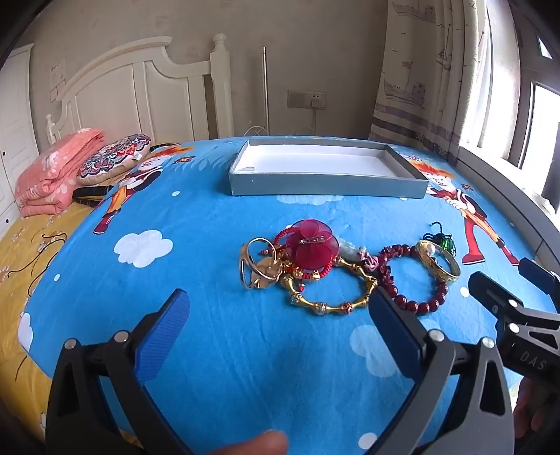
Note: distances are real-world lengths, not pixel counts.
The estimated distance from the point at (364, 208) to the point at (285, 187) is 4 inches.
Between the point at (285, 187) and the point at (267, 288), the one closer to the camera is the point at (267, 288).
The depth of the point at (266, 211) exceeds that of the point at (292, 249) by 3 inches.
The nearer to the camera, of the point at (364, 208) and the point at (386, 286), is the point at (386, 286).
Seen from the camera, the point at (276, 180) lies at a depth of 11 inches.
